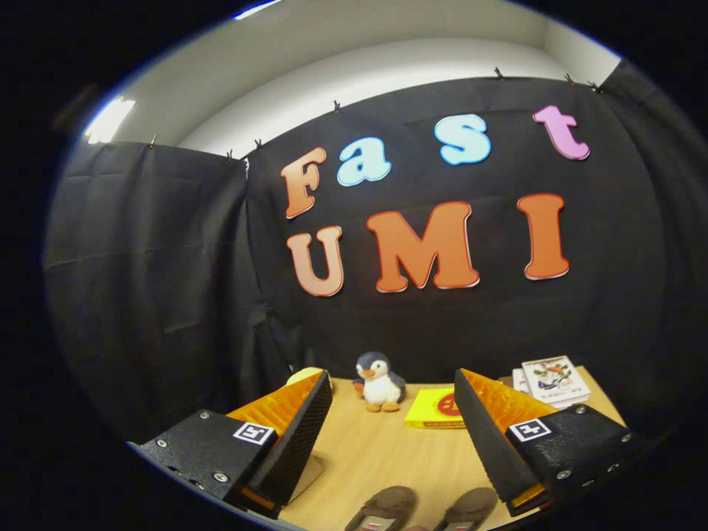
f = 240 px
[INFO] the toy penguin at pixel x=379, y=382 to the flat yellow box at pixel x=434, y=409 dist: 20 cm
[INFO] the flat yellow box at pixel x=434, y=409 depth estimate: 50 cm
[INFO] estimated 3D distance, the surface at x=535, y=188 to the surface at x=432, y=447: 94 cm
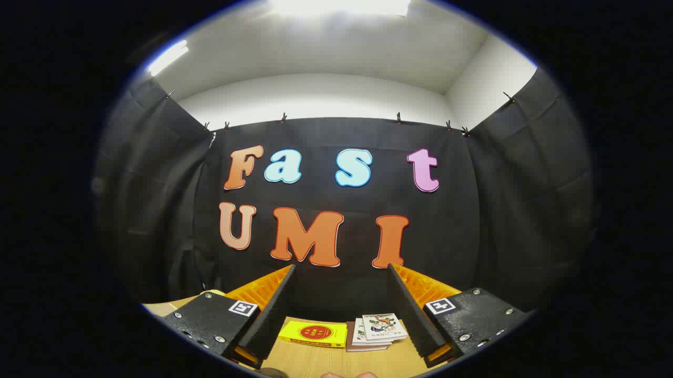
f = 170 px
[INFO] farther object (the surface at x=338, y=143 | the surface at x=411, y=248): the surface at x=338, y=143
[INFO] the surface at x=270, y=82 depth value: 188 cm
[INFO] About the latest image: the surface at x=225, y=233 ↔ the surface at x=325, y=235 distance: 66 cm
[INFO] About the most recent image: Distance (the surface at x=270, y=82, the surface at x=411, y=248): 290 cm
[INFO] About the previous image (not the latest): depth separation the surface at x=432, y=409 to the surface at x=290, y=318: 72 cm
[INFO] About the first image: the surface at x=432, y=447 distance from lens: 39 cm
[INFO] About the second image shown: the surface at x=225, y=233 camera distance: 89 cm
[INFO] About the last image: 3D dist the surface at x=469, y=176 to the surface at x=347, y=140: 84 cm
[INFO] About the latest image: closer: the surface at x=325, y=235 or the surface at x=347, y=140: the surface at x=325, y=235
